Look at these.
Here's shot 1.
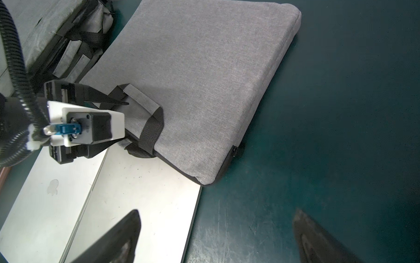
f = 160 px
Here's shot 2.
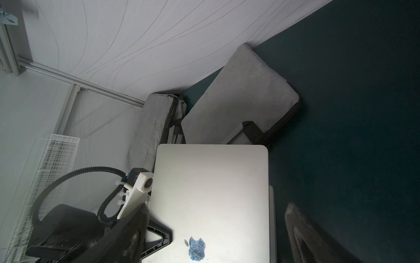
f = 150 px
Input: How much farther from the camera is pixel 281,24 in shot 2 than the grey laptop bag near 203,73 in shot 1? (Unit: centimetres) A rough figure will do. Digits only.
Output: 16
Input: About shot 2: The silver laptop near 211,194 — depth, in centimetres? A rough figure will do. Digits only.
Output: 23
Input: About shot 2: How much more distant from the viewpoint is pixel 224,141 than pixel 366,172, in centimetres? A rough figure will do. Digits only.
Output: 19
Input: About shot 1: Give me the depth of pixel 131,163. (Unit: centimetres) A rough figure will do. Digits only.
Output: 30
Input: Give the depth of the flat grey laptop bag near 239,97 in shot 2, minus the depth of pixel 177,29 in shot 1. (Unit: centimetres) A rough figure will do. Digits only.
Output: 12
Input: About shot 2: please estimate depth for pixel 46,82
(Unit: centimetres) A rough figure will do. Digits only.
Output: 62
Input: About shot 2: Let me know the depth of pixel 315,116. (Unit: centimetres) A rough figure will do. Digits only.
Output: 32
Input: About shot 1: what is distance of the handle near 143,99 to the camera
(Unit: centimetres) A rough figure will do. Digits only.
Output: 27
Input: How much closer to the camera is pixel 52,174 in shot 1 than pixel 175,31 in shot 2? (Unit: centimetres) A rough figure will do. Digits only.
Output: 7
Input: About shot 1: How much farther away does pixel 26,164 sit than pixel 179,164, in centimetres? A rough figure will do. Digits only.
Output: 19
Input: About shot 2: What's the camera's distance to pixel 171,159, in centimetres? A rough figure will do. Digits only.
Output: 27
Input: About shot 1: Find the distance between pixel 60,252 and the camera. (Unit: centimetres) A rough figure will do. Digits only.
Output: 30
